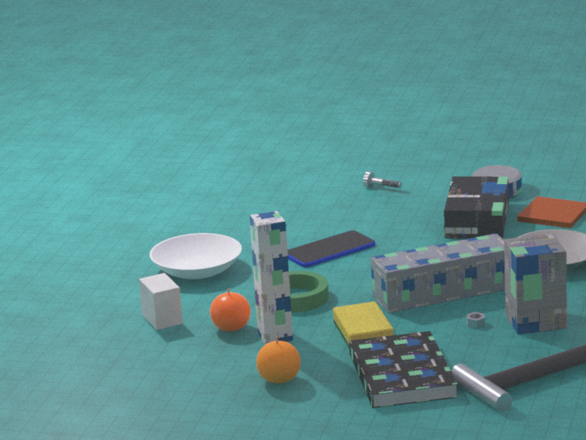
As for pixel (161, 133) and the book @ (402, 369), the farther away is pixel (161, 133).
Pixel (402, 345) is at a depth of 2.88 m.
Taking depth into account, the sponge @ (361, 322) and the book @ (402, 369) are 0.16 m apart.
The camera depth at the sponge @ (361, 322) is 2.96 m.
In camera coordinates, pixel (285, 333) has a depth of 2.96 m.
Pixel (80, 416) lies at roughly 2.78 m from the camera.
Of pixel (458, 259) and pixel (330, 46), the one farther from the camera is pixel (330, 46).
